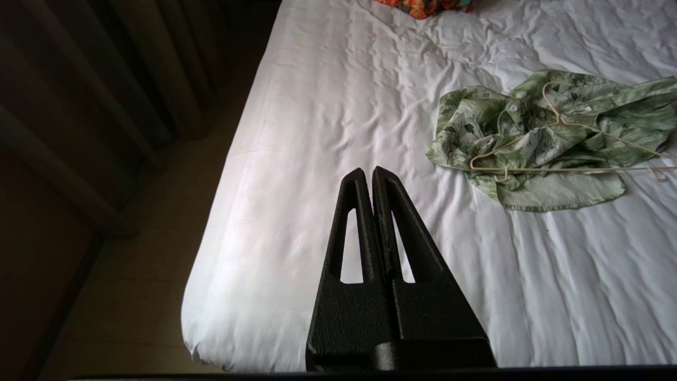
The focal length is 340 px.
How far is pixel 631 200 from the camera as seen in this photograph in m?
0.612

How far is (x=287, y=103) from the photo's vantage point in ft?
2.515

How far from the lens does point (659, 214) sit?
1.954 ft

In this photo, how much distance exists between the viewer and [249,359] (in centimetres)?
45.8

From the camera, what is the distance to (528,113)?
2.195 feet

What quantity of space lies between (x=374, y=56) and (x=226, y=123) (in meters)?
0.846

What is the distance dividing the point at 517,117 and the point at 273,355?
59.9 cm

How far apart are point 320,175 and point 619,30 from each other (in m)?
0.912

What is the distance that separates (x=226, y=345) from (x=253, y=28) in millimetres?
1908

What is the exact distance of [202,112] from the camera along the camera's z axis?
1517 mm

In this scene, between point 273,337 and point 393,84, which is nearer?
point 273,337

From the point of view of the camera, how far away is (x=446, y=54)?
868 millimetres

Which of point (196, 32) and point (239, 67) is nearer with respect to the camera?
point (196, 32)

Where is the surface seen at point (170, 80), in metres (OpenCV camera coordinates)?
(-0.574, -0.390, 1.149)

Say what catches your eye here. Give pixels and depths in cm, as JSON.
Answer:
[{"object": "shirt", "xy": [539, 138], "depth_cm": 63.7}]

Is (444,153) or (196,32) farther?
(196,32)

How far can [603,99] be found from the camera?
71.3 cm

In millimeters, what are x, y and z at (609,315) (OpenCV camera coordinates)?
(405, 180, 506)
